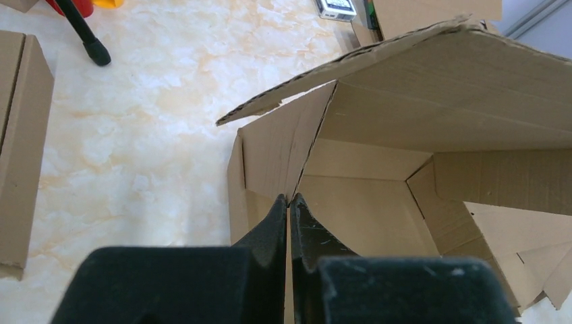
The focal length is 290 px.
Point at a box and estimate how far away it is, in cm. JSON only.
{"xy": [26, 84], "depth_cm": 22.7}
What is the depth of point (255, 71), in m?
0.395
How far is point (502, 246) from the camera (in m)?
0.398
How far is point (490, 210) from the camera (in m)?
0.419
